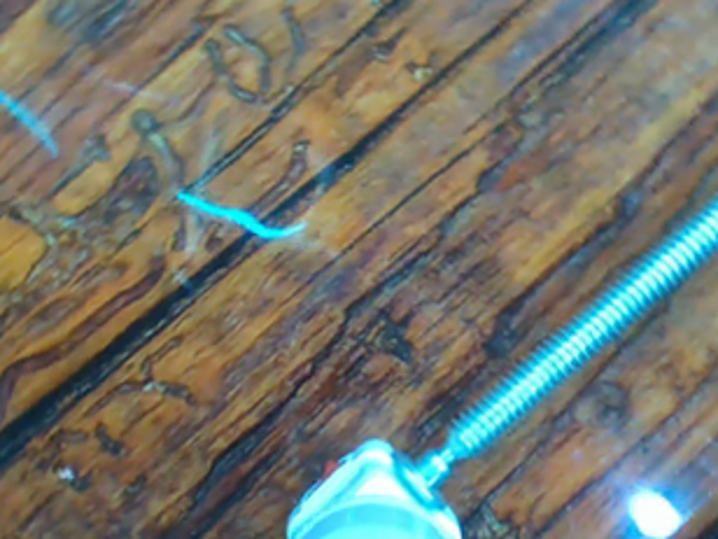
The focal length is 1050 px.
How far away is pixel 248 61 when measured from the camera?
34.8 centimetres

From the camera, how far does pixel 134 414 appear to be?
0.35 m

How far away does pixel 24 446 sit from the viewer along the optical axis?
0.35 meters

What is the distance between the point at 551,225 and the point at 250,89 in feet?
0.36

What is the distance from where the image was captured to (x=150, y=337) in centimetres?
35.0

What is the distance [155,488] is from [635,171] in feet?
0.63

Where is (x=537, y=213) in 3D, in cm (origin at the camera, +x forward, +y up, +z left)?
(35.0, 1.9, -5.9)

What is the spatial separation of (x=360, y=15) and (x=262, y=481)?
0.16 m

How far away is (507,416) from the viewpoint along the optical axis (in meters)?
0.33

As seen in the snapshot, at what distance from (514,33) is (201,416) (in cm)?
16.3

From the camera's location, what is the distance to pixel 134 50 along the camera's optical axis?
34.8 centimetres

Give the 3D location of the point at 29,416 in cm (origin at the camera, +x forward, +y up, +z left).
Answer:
(35.0, -4.8, 10.9)

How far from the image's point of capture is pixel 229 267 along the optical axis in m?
0.35

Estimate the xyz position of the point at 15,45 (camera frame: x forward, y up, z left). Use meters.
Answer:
(0.348, 0.072, 0.111)

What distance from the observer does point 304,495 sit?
0.34m

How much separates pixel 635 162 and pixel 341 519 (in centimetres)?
15.9

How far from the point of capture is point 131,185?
34.9 centimetres

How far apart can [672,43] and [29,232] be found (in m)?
0.22
